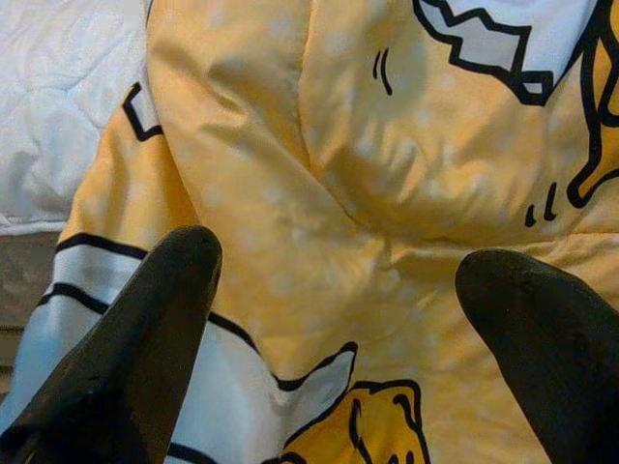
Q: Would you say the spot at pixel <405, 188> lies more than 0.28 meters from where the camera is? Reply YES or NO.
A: NO
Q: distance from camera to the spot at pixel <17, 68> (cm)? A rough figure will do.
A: 32 centimeters
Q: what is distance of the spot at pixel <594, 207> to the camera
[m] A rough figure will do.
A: 0.22 meters
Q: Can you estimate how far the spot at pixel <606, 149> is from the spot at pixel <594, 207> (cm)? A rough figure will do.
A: 3 centimeters
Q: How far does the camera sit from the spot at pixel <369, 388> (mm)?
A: 247 millimeters
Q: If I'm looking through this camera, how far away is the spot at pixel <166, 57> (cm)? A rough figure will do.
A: 20 centimeters
